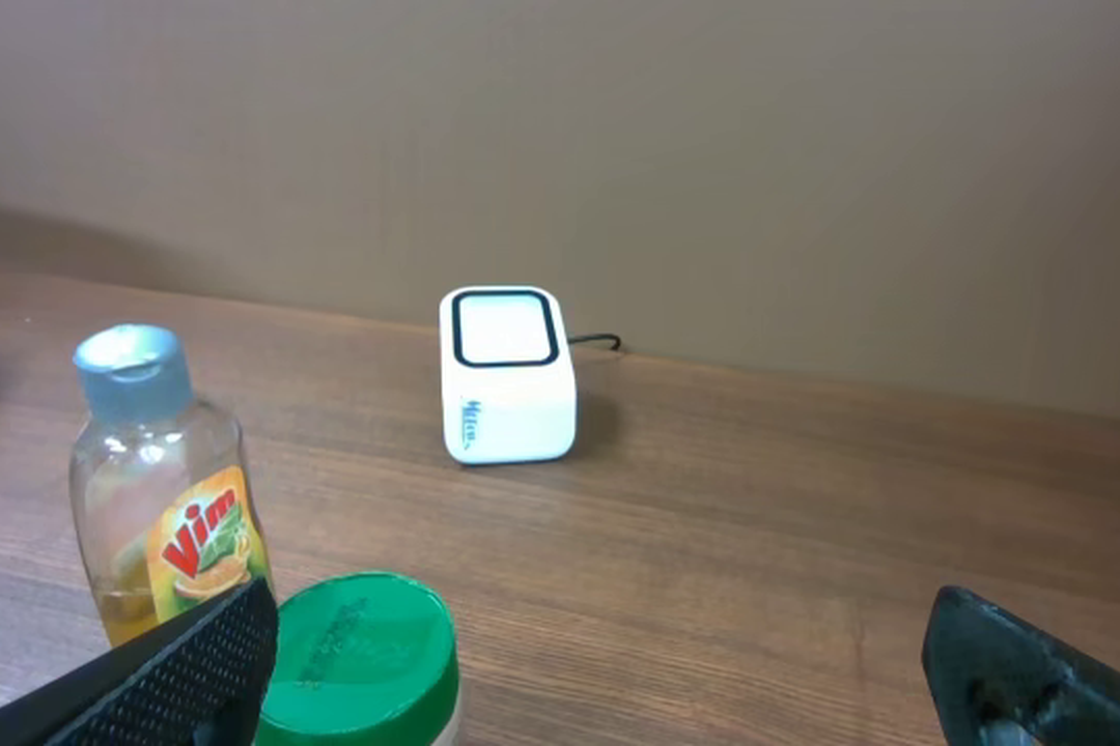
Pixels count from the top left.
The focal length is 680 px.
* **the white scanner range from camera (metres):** 0.448
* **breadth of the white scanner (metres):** 0.088
